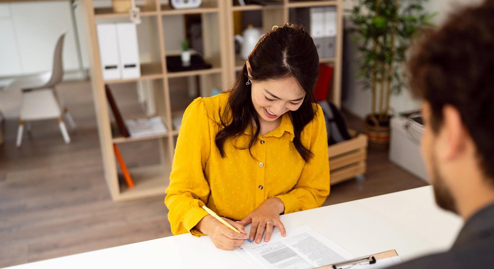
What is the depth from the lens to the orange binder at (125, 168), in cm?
321.5
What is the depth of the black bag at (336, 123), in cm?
319.1
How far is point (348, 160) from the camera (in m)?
3.170
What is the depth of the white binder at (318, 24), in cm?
323.2
